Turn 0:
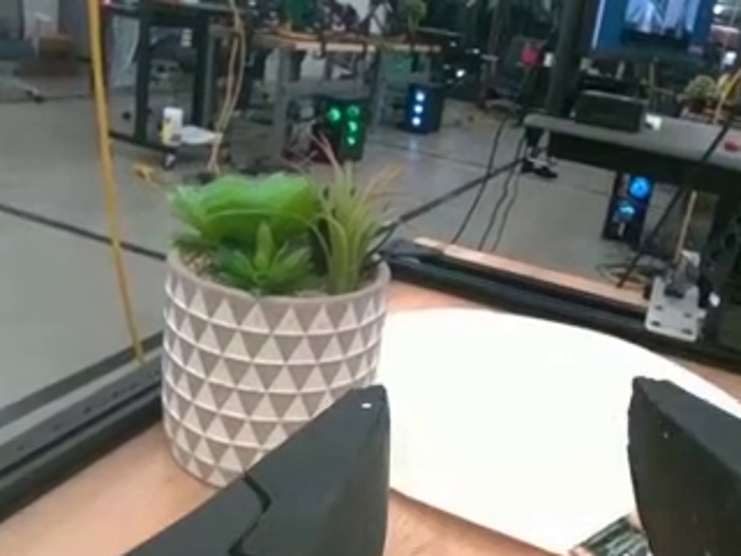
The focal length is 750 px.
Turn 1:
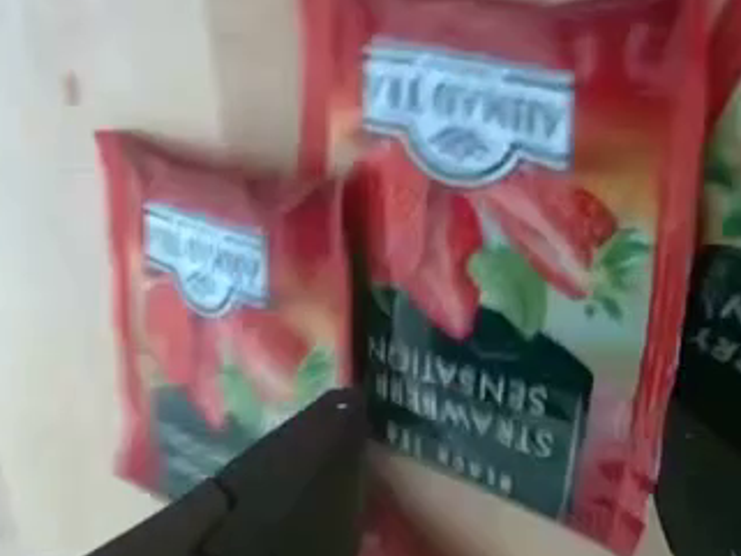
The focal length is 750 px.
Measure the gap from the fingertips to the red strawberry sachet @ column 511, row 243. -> ~2.7 centimeters
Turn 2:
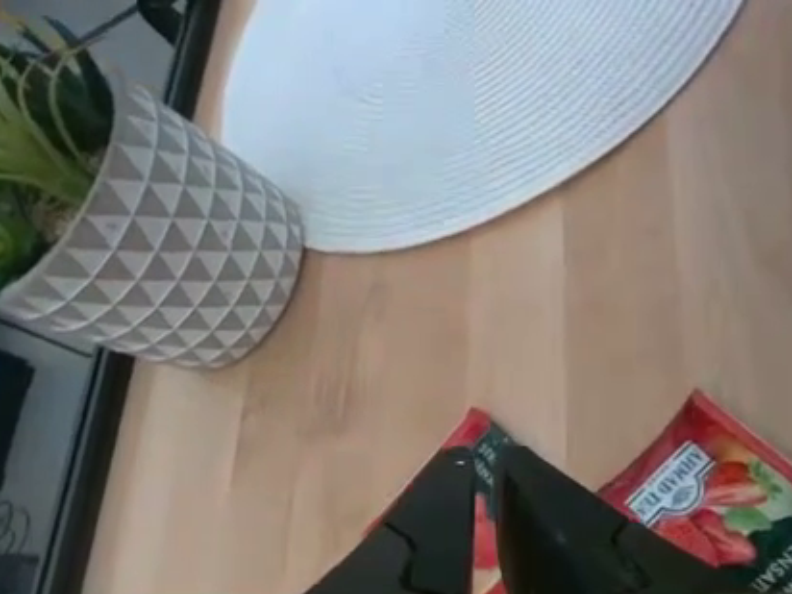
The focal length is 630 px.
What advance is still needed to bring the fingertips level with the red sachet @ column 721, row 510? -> ~8.3 centimeters
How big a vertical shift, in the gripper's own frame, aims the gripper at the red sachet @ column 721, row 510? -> 6.6 centimeters down
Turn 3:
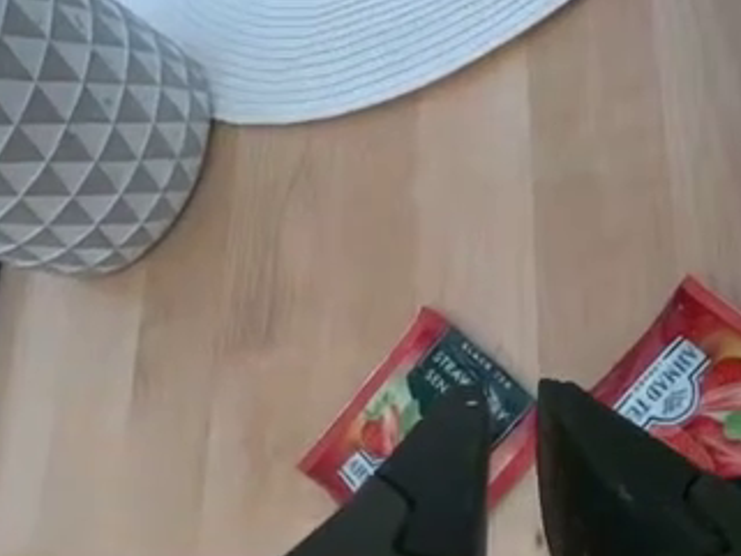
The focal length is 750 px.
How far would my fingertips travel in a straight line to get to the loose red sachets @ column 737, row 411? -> ~13.0 centimeters
